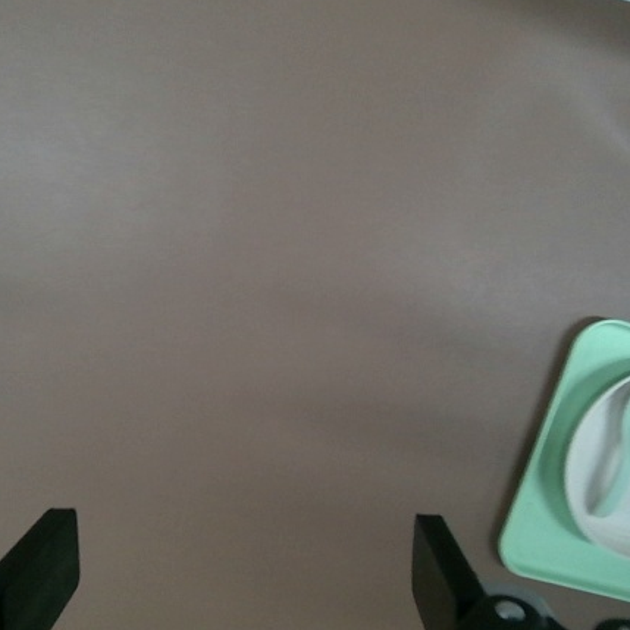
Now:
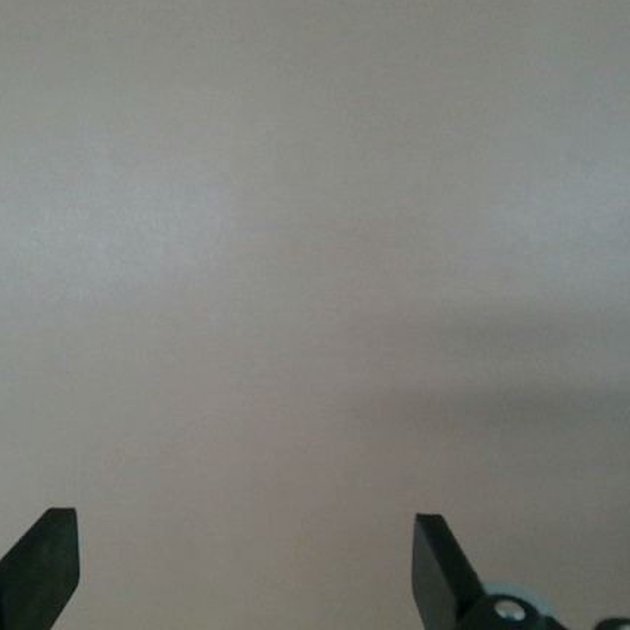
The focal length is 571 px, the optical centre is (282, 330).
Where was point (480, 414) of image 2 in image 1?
[304, 524]
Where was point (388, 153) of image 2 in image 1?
[280, 210]
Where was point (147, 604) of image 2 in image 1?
out of view
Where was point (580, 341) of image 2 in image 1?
[430, 472]
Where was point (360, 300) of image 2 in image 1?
[204, 367]
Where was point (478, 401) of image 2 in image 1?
[305, 509]
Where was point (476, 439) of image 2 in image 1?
[292, 549]
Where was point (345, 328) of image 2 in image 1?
[179, 394]
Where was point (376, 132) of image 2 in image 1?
[273, 182]
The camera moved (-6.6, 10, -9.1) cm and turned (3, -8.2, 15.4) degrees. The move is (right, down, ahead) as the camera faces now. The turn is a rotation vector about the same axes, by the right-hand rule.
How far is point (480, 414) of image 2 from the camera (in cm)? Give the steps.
Match in image 1: (304, 524)
Lens distortion: small
With the camera's turn undone = (304, 524) rotated by (-3, 8.2, -15.4) degrees = (445, 538)
Shift in y = 538 - 414 = 124 px
Pixels from centre = 538 - 330 = 208 px
Depth = (focal length * move down - pixels from centre * move ahead) / shift = (571 * 10 - 208 * (-9.1)) / 124 = (5710 - (-1892.8)) / 124 = 7602.8 / 124 = 61.3 cm
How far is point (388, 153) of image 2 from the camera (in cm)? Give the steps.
Match in image 1: (280, 210)
Lens distortion: small
With the camera's turn undone = (280, 210) rotated by (-3, 8.2, -15.4) degrees = (333, 234)
Shift in y = 234 - 153 = 81 px
Pixels from centre = 234 - 330 = -96 px
Depth = (focal length * move down - pixels from centre * move ahead) / shift = (571 * 10 - (-96) * (-9.1)) / 81 = (5710 - 873.6) / 81 = 4836.4 / 81 = 59.7 cm
